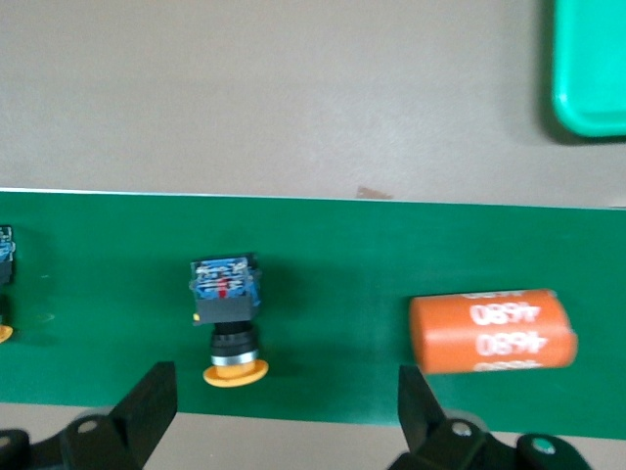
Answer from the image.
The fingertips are 157 millimeters off the table.
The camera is 315 millimeters above the table.
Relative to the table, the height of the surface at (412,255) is 72 millimeters.
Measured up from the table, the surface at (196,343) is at 75 millimeters.
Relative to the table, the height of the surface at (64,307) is 78 millimeters.
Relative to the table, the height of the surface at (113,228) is 77 millimeters.
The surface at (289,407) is 73 millimeters above the table.
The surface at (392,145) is 0 millimeters above the table.
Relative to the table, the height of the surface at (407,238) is 72 millimeters.
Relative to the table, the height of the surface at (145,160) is 0 millimeters.
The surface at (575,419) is 71 millimeters above the table.
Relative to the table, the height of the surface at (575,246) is 70 millimeters.
